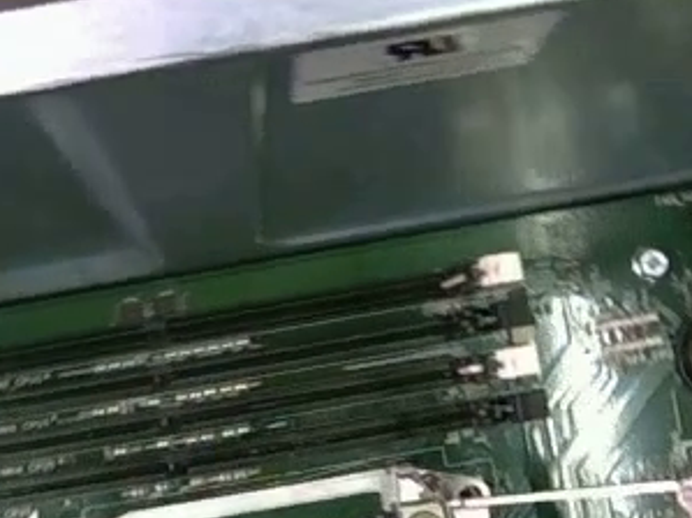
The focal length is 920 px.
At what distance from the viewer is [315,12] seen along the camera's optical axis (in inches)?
2.83

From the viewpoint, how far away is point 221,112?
11.6cm

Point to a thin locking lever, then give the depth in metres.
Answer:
[584,491], 0.217 metres

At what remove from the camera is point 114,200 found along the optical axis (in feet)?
0.488

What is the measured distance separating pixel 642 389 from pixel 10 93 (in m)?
0.186

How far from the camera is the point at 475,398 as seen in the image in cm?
21.3

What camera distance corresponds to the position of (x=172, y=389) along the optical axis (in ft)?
0.689

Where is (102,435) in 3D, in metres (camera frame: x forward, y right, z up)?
(0.207, -0.056, -0.041)

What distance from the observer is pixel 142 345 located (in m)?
0.211

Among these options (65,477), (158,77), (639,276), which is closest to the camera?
(158,77)

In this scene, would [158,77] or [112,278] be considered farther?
[112,278]

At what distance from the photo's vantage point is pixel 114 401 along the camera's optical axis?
0.684 ft

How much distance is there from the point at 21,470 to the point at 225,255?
0.069 meters

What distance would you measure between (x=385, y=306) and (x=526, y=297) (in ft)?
0.103

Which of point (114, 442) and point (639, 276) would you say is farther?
point (639, 276)

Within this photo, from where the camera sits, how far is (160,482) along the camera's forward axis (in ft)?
0.678

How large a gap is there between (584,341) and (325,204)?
0.077m

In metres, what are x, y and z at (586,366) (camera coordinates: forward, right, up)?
(0.222, 0.056, -0.026)
